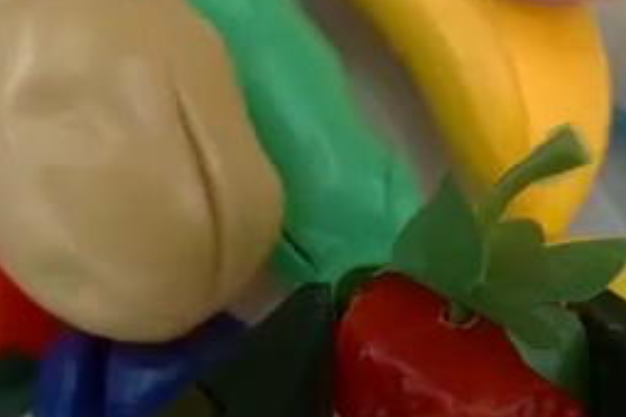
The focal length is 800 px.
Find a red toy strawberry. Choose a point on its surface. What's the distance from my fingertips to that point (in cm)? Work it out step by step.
Where the fingertips would meet: at (454, 321), depth ~ 11.0 cm
Red toy strawberry: at (462, 337), depth ~ 8.5 cm
Forward = object depth - fingertip depth = 8.5 - 11.0 = -2.5 cm
Right of the fingertips ~ -0.1 cm
Down from the fingertips ~ -0.3 cm
Straight-line distance = sqrt(forward**2 + right**2 + down**2) = sqrt((-2.5)**2 + (-0.1)**2 + (-0.3)**2) = 2.5 cm
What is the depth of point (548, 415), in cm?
8.2
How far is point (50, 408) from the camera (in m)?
0.11
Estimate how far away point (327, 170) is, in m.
0.12
